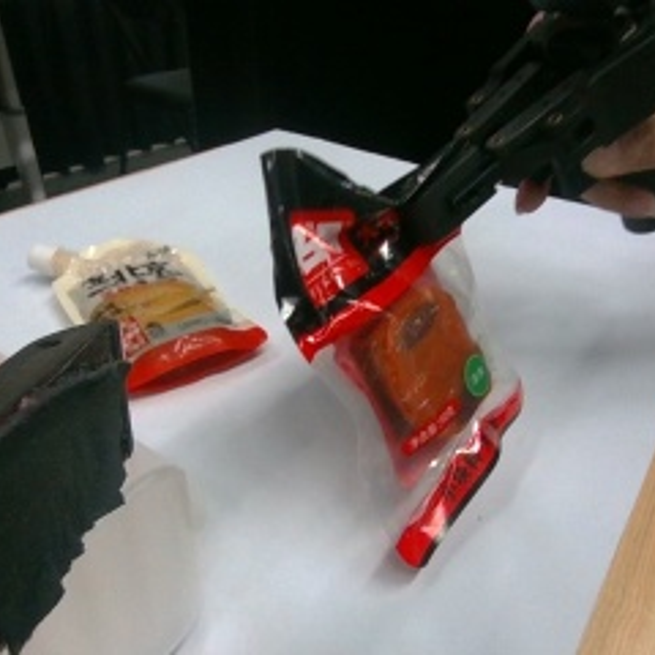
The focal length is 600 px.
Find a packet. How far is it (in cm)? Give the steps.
Position in the image: (372, 290)
Opposite edges: (312, 156), (474, 492)
Size in pixels = √((474 − 312)² + (492 − 156)²) = 373 px
Physical size ≈ 14.4 cm
Distance from the camera = focal length × physical size / size in pixels = 600 × 14.4 / 373 = 23.2 cm
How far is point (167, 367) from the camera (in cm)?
30.2
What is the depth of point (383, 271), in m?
0.22
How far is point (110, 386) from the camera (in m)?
0.09
